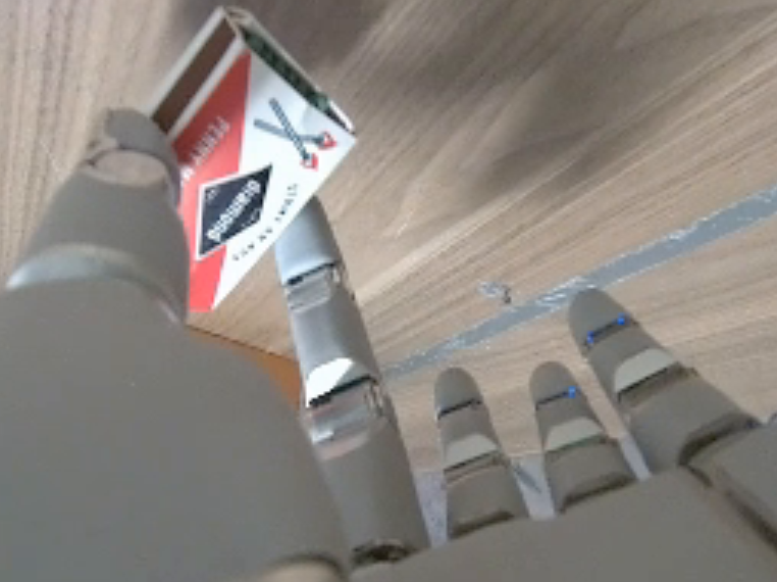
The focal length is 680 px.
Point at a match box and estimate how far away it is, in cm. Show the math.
Pixel: (240, 166)
Endpoints: (156, 111), (290, 218)
Span in the image = √((290 − 156)² + (218 − 111)²) = 171 px
Physical span ≈ 3.2 cm
Depth = focal length × physical span / span in the image = 680 × 3.2 / 171 = 12.7 cm
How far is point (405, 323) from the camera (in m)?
0.39
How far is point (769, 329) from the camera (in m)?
0.35
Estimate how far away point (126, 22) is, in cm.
18.8
